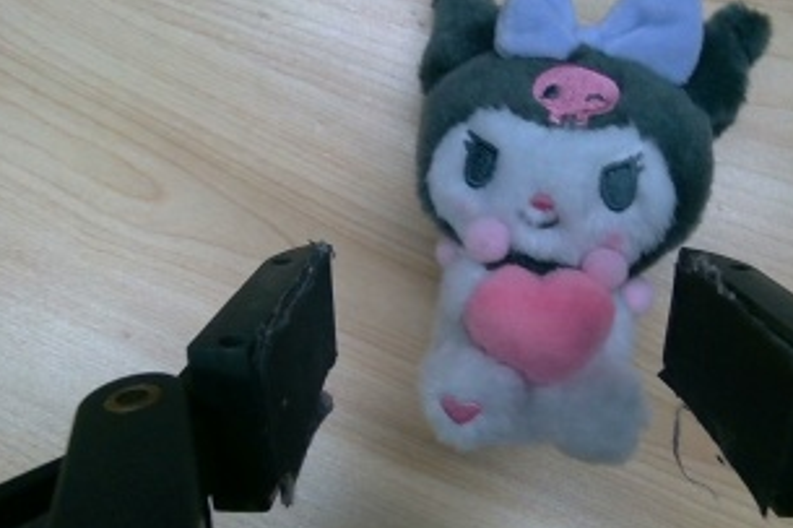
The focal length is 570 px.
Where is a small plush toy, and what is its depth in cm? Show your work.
Location: (578, 113)
Edges: (556, 447), (596, 27)
Size in pixels = √((596 − 556)² + (447 − 27)²) = 422 px
Real size ≈ 9.6 cm
Distance from the camera = focal length × real size ÷ size in pixels = 570 × 9.6 ÷ 422 = 13.0 cm
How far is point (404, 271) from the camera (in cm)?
16.5
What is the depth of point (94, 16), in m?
0.164
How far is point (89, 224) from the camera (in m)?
0.159
